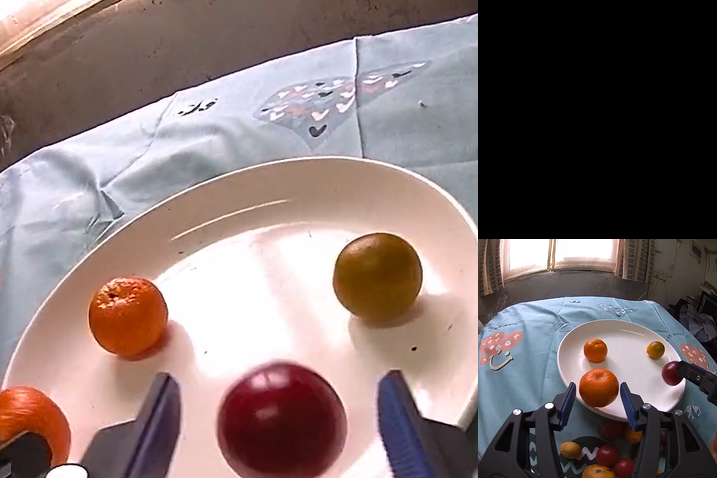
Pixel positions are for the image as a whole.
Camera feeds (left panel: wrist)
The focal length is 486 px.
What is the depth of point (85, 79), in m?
1.030
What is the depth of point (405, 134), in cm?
31.3
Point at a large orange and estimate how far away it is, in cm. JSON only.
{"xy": [18, 417], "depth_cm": 15.4}
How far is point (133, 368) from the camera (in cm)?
25.1
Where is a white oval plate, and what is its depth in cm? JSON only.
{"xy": [471, 299], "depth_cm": 18.8}
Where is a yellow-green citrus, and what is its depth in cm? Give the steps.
Location: (378, 275)
Edge pixels: (351, 313), (405, 240)
Apparent size = sqrt((405 - 351)**2 + (313 - 240)**2) = 91 px
True size ~ 3.9 cm
Depth = focal length * true size / apparent size = 486 * 3.9 / 91 = 20.8 cm
